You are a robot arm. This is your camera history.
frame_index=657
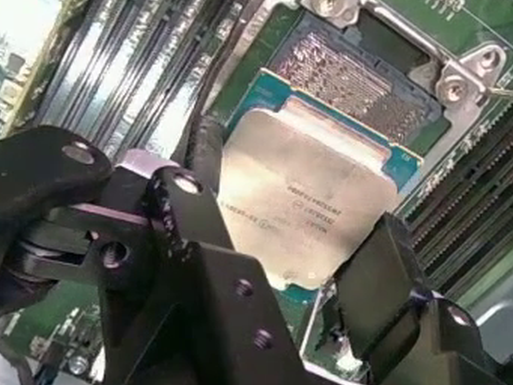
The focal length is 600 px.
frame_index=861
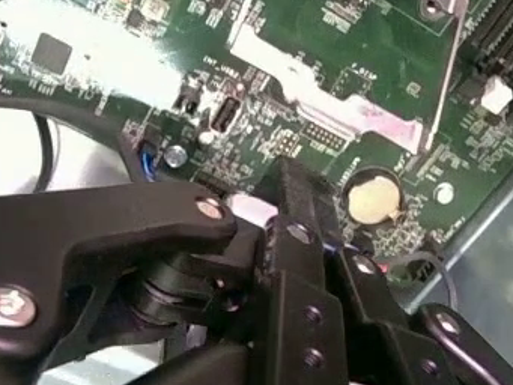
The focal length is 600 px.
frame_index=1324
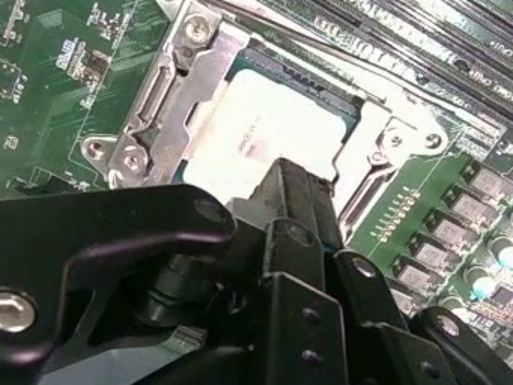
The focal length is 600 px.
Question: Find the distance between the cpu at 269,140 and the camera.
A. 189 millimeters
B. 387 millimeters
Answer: A. 189 millimeters

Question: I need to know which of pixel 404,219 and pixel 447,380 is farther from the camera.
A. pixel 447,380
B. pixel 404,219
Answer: B. pixel 404,219

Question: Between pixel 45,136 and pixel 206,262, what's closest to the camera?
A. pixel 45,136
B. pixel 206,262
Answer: B. pixel 206,262

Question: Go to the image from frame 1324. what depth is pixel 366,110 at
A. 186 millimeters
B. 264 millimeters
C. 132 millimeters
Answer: A. 186 millimeters

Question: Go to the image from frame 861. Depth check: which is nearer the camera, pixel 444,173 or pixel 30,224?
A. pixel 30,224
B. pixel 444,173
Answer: A. pixel 30,224

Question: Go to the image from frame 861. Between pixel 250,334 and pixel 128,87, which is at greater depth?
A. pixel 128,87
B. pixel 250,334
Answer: A. pixel 128,87

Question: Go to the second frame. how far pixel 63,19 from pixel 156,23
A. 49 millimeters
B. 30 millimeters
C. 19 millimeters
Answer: B. 30 millimeters

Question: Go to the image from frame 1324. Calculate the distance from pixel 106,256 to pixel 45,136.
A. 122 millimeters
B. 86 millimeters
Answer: A. 122 millimeters

